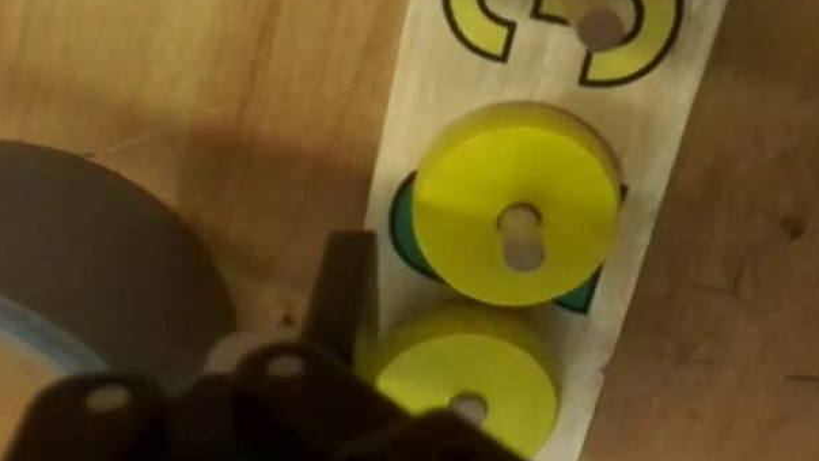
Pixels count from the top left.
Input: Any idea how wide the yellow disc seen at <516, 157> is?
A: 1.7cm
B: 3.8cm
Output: B
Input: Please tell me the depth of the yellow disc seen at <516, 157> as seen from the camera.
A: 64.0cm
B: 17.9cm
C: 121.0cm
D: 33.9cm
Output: B
